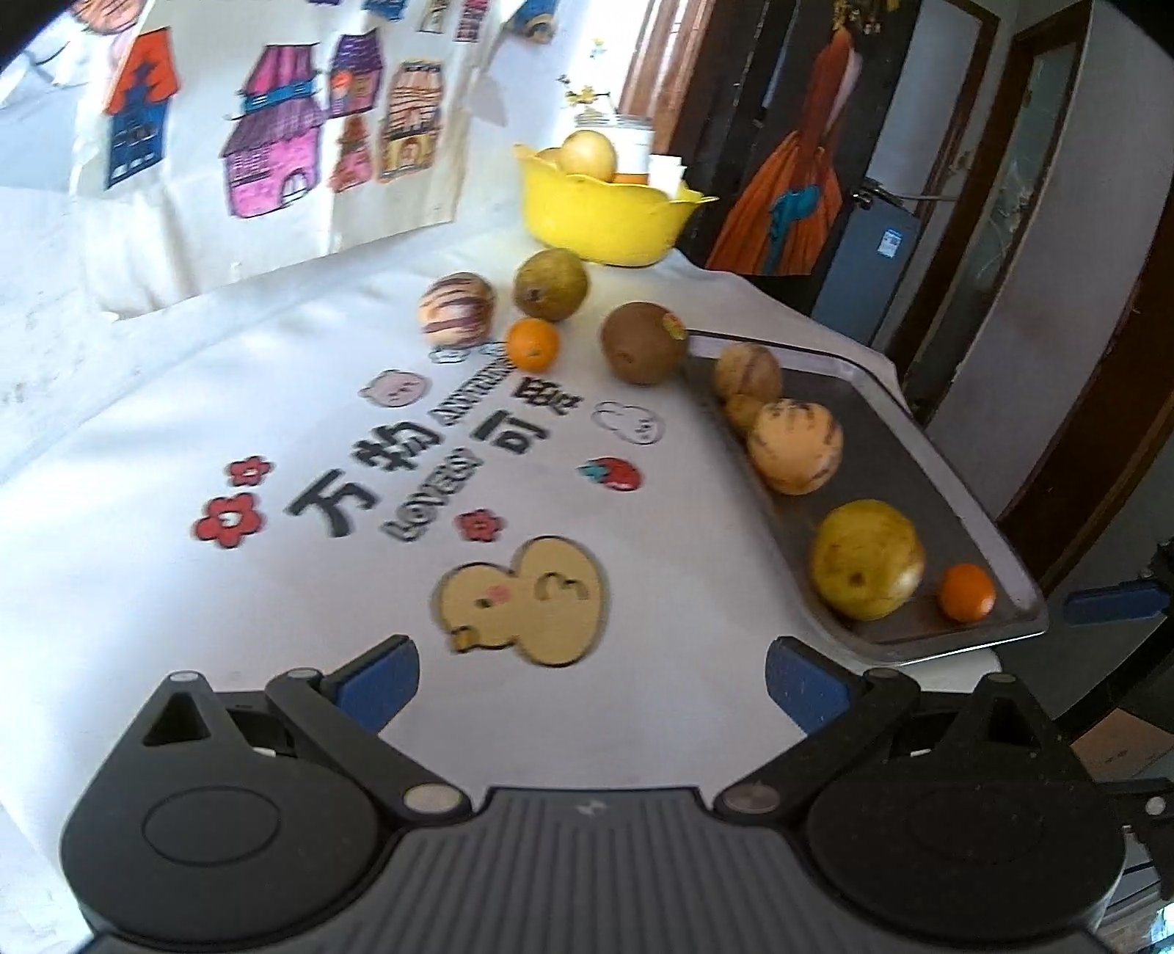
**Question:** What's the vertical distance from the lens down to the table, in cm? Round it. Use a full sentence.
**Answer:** The camera is 16 cm above the table.

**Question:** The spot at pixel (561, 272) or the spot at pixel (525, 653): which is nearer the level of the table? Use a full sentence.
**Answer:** The one that's lower is the spot at pixel (525, 653).

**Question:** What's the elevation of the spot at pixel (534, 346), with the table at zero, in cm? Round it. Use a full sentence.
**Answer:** The spot at pixel (534, 346) is 2 cm above the table.

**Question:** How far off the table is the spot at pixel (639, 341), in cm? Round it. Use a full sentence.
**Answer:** The spot at pixel (639, 341) is 3 cm above the table.

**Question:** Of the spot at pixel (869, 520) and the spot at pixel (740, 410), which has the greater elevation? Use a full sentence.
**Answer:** The one that's higher is the spot at pixel (869, 520).

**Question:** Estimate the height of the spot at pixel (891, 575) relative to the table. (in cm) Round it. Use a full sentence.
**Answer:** Relative to the table, the height of the spot at pixel (891, 575) is 4 cm.

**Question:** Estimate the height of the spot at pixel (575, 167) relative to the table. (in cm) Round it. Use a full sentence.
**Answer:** Measured up from the table, the spot at pixel (575, 167) is at 10 cm.

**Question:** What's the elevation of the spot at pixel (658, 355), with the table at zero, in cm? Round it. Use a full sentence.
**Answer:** Measured up from the table, the spot at pixel (658, 355) is at 3 cm.

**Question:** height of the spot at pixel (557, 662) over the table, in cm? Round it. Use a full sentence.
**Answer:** The spot at pixel (557, 662) is 0 cm above the table.

